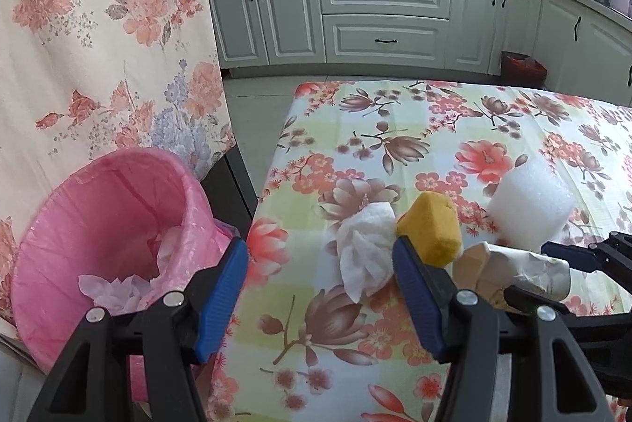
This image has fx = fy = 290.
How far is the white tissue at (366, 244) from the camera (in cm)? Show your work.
True span ≈ 6.7 cm
Edges: (366, 205), (366, 294)
Span in the image = 294 - 205 = 89 px
Distance from the camera = focal length × true span / span in the image = 290 × 6.7 / 89 = 21.8 cm
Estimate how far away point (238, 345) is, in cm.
19.1
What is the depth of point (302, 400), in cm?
15.8
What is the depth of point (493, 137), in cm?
32.9
